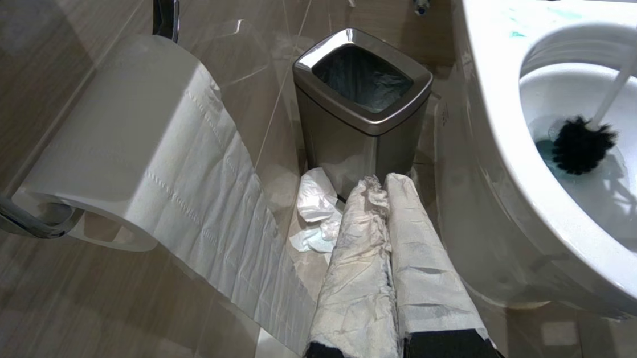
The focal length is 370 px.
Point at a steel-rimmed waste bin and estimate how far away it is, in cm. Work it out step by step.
Pixel: (363, 84)
Edges: (301, 120), (427, 99)
Span in the image = √((427 − 301)² + (120 − 99)²) = 128 px
Real span ≈ 24.6 cm
Depth = focal length × real span ÷ span in the image = 370 × 24.6 ÷ 128 = 71.1 cm
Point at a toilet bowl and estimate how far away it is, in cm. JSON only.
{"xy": [588, 241], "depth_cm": 36.4}
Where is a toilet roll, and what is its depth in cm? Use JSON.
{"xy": [143, 163], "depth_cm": 16.3}
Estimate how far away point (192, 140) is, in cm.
19.4
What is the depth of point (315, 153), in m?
0.812
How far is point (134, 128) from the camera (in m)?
0.168
